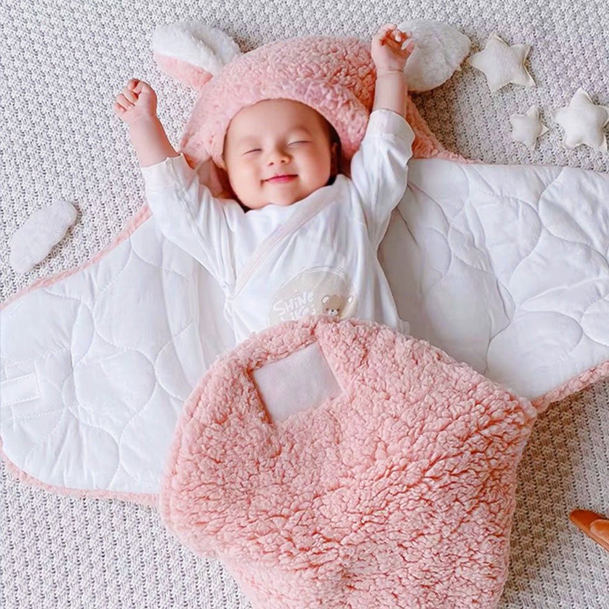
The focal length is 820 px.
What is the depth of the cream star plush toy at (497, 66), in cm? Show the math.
Edges: (468, 60), (526, 60)
True span ≈ 8.9 cm
Span in the image = 526 − 468 = 58 px
Depth = focal length × true span ÷ span in the image = 820 × 8.9 ÷ 58 = 125.8 cm
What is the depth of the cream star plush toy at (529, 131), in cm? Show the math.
Edges: (514, 114), (531, 151)
True span ≈ 6.2 cm
Span in the image = √((531 − 514)² + (151 − 114)²) = 41 px
Depth = focal length × true span ÷ span in the image = 820 × 6.2 ÷ 41 = 124.0 cm
